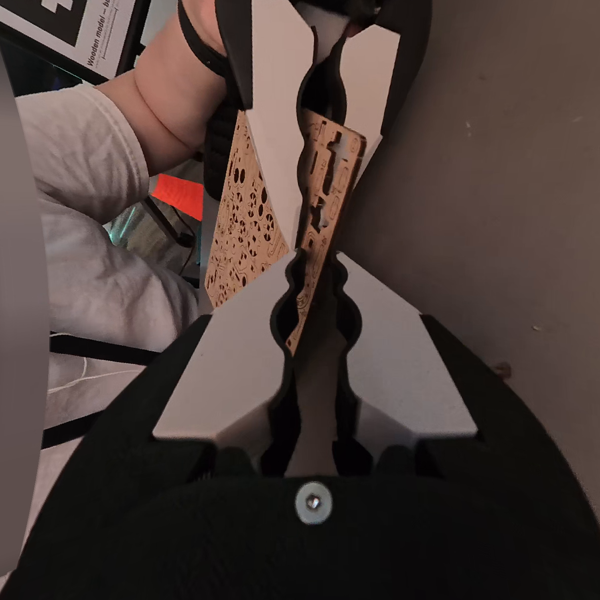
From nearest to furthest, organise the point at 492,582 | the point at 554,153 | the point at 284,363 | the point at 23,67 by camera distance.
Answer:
the point at 492,582, the point at 284,363, the point at 554,153, the point at 23,67

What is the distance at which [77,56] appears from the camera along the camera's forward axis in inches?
23.98

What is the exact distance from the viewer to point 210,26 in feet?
0.629

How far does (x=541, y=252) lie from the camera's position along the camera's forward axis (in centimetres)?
11.2

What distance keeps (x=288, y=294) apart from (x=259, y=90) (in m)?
0.086

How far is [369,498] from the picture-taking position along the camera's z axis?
0.172 ft

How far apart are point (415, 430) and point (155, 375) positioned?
0.059 meters

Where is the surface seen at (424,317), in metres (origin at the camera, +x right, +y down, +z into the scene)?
(0.036, 0.005, 0.092)

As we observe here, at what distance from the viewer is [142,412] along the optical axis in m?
0.072

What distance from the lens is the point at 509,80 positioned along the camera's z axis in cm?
12.8

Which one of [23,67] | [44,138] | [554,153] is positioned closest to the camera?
[554,153]

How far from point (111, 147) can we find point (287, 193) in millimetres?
272

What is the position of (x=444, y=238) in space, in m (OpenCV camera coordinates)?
(0.066, -0.029, 0.142)

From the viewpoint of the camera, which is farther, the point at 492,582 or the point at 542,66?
the point at 542,66

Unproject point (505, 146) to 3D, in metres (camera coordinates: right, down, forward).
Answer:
(0.086, -0.065, 0.126)

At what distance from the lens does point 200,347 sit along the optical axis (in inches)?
3.39

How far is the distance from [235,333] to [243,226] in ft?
0.415

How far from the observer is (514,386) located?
0.376ft

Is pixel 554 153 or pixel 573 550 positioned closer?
pixel 573 550

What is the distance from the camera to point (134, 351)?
29.4cm

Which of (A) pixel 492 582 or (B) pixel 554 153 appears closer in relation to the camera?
(A) pixel 492 582

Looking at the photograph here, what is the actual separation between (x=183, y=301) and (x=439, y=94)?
310 millimetres

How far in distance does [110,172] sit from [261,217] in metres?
0.234
